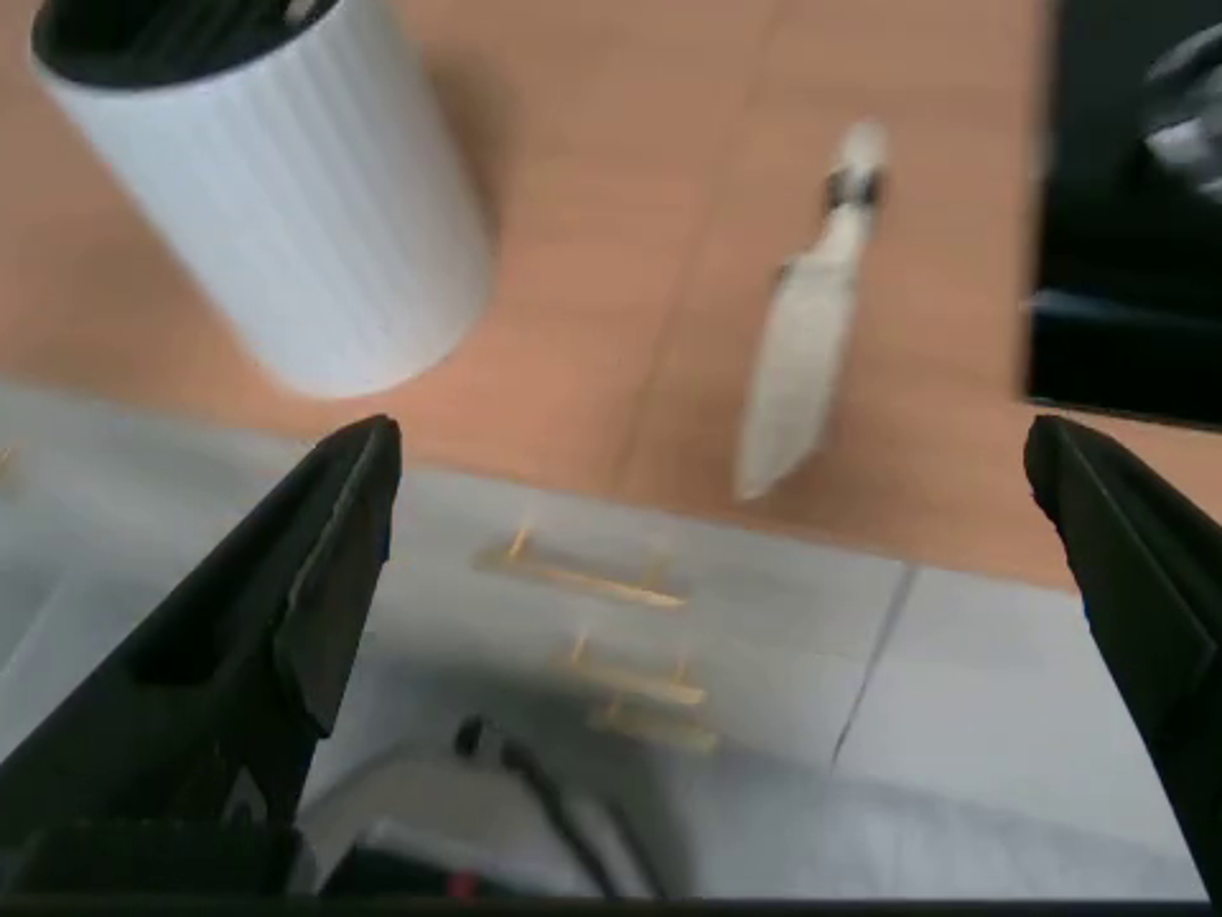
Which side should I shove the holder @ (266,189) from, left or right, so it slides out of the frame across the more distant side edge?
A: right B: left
B

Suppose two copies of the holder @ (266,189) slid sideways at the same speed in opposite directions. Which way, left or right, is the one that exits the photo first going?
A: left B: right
A

